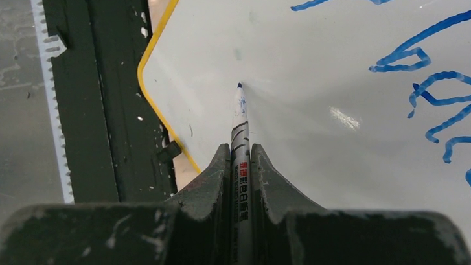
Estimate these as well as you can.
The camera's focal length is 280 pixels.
Along the approach direction, how far must the gripper still advance to reach the board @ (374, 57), in m?
Approx. 0.030 m.
Quick check: fingertips to the yellow strip, along the approach axis, how far, in m?
0.111 m ahead.
How far away from the fingertips is the marker, in m?
Around 0.036 m to the marker.
Is the robot's tool lined up with the board, allowing 0.04 m of error? Write 1 for yes and 0 for no.
0
